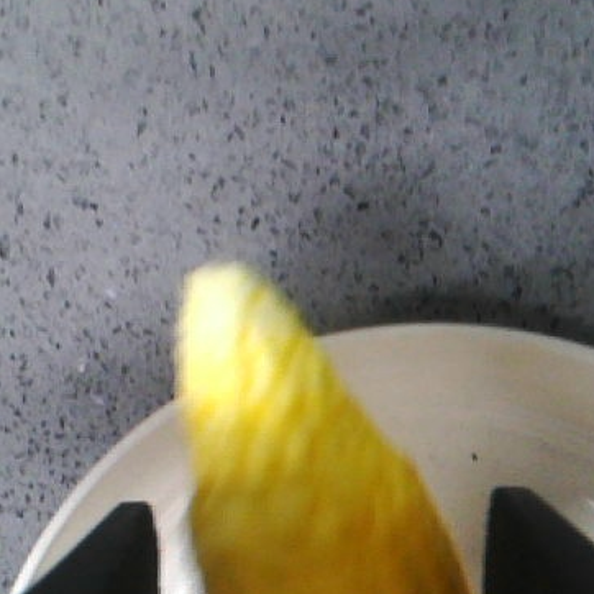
Can you tell me the distance from the gripper's fingers to the blurred cob at (325, 560) (cm)? Just the number.

1.6

